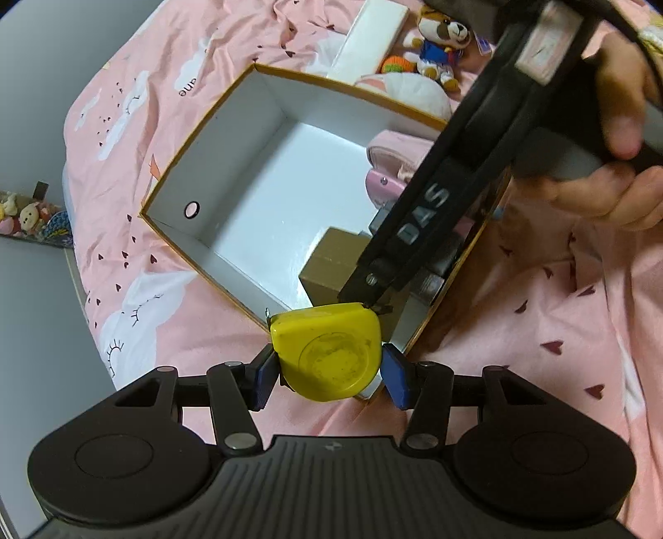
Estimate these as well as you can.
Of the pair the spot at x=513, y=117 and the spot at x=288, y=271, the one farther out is the spot at x=288, y=271.
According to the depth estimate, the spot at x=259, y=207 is 0.285 m from the camera.
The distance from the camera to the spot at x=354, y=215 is 0.266 m.
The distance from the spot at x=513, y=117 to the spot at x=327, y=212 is 0.204 m.
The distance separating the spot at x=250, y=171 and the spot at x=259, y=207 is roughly 0.039 m.
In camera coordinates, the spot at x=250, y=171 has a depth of 0.285 m.
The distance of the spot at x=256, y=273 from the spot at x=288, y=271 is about 0.032 m.
